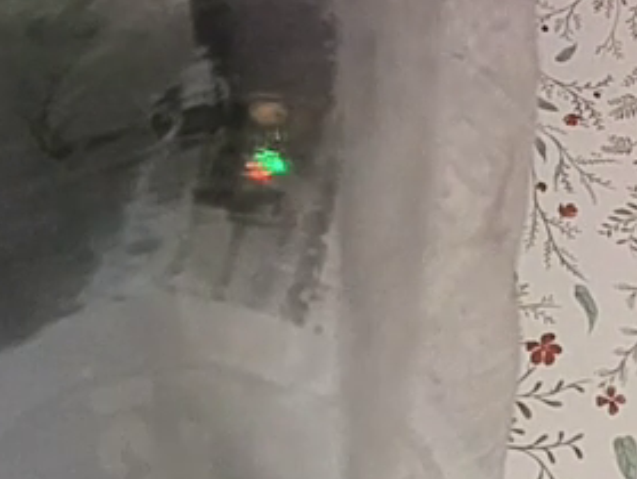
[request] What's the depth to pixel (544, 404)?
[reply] Maybe 38 cm.
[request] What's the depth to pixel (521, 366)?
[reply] Maybe 40 cm.
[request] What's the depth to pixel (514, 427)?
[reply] Maybe 37 cm.
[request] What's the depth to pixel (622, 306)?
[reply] Maybe 41 cm.
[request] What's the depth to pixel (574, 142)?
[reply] Maybe 49 cm.
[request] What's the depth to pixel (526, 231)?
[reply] Maybe 45 cm.
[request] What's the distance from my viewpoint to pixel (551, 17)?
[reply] 58 cm, roughly.
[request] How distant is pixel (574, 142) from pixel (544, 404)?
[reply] Around 19 cm, point to point.
